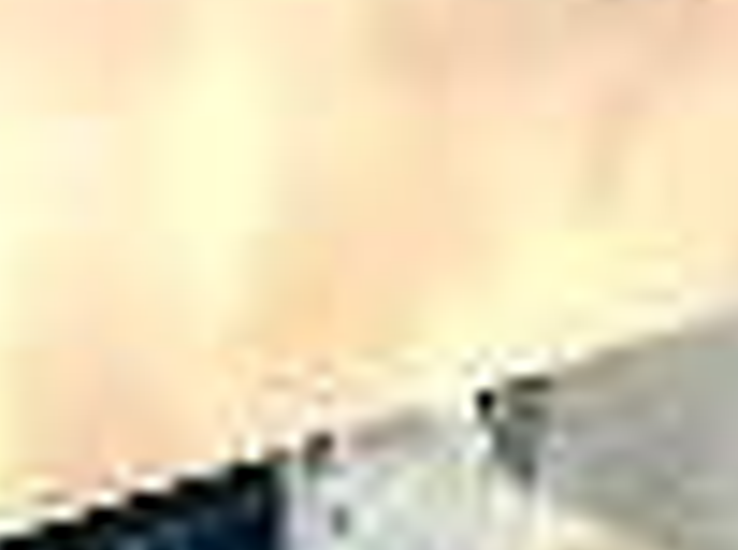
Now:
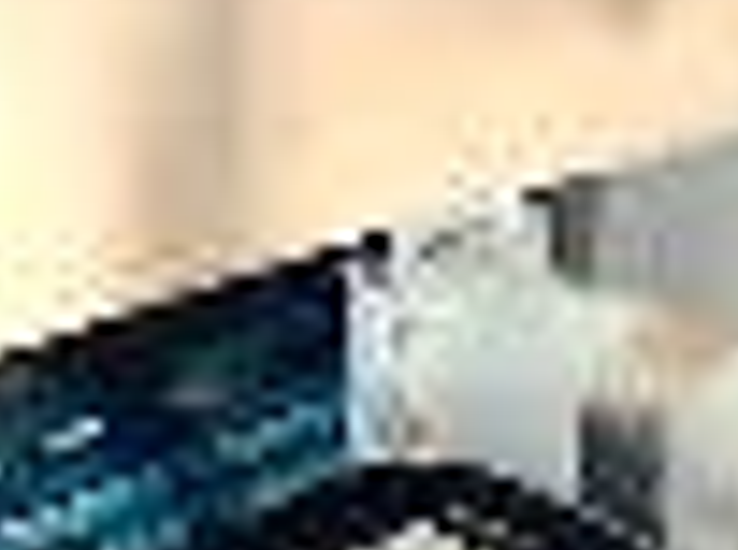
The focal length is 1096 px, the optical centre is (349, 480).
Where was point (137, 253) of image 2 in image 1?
[80, 463]
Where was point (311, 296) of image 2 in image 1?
[252, 488]
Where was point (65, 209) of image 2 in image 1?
[11, 427]
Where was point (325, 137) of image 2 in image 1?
[277, 349]
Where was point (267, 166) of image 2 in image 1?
[217, 377]
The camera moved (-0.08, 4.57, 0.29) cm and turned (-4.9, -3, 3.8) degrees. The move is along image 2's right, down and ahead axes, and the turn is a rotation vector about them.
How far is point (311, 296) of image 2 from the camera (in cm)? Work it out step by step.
Same point in image 1: (252, 488)
Lens distortion: small
Without the rotation = (252, 488) rotated by (4.9, 3, -3.8) degrees = (307, 399)
Parallax in y = 399 - 296 = 103 px
Pixels from centre = 399 - 480 = -81 px
Depth = (focal length * move down - pixels from centre * move ahead) / parallax = (1096 * 4.57 - (-81) * 0.29) / 103 = (5008.72 - (-23.49)) / 103 = 5032.21 / 103 = 48.9 cm
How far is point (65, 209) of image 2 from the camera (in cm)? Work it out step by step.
Same point in image 1: (11, 427)
Lens distortion: too large to triangulate
Depth ~ 34.5 cm
